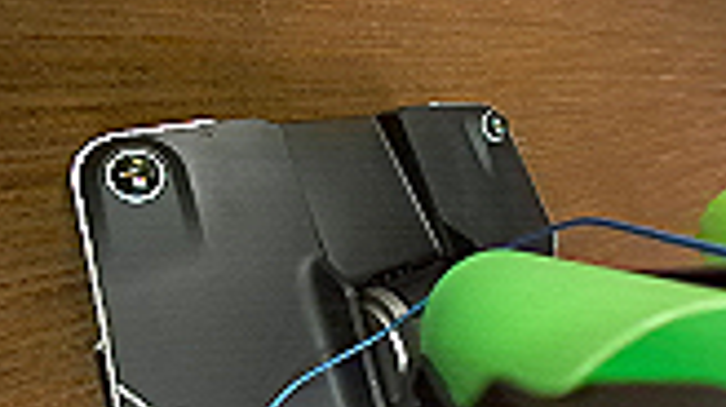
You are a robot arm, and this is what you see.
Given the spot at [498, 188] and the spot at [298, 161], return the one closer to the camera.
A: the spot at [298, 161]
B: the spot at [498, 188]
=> A
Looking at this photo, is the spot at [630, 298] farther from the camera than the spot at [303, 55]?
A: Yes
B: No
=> B
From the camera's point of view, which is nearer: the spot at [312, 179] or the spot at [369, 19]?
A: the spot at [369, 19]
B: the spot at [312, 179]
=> B
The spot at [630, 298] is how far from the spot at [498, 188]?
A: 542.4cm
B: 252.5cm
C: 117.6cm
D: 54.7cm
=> D
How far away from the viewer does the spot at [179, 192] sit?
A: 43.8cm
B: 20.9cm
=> A
